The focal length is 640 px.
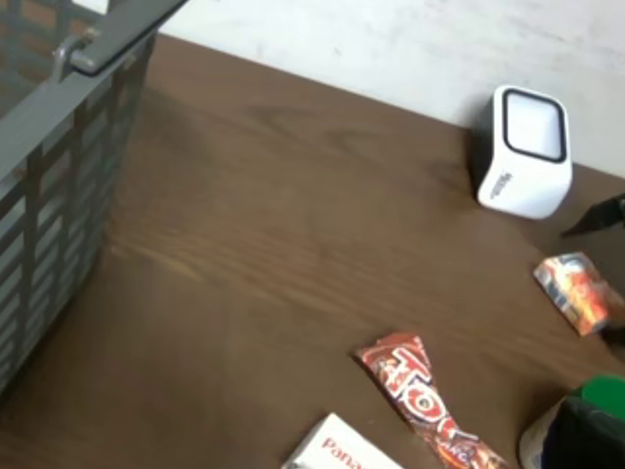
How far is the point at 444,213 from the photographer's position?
26.34 inches

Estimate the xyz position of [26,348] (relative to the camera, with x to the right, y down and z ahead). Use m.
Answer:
(-0.176, 0.070, 0.374)

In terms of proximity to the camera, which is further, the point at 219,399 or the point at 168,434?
the point at 219,399

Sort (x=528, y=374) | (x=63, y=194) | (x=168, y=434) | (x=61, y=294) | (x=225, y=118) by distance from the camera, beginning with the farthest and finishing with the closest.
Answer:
1. (x=225, y=118)
2. (x=528, y=374)
3. (x=168, y=434)
4. (x=61, y=294)
5. (x=63, y=194)

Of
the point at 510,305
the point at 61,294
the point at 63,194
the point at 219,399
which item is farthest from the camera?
the point at 510,305

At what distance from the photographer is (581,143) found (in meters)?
0.791

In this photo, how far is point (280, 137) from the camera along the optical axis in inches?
26.39

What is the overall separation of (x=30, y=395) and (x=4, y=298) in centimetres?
15.2

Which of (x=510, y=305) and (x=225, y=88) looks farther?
(x=225, y=88)

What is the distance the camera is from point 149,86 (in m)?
0.664

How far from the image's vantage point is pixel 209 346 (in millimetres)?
478

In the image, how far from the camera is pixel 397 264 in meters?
0.598

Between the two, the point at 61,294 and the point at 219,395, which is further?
the point at 219,395

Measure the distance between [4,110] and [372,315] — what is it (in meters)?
0.333

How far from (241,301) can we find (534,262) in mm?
314

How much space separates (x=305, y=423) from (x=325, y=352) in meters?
0.064

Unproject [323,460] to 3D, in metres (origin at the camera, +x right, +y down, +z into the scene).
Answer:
(0.006, 0.146, 0.421)

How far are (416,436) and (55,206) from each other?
1.059 ft

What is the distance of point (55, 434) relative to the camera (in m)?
0.398

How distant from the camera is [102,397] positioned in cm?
42.4

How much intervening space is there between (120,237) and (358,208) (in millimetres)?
237

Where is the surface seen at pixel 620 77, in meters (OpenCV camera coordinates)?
(0.335, -0.174, 0.728)

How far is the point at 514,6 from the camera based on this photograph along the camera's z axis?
2.247 feet
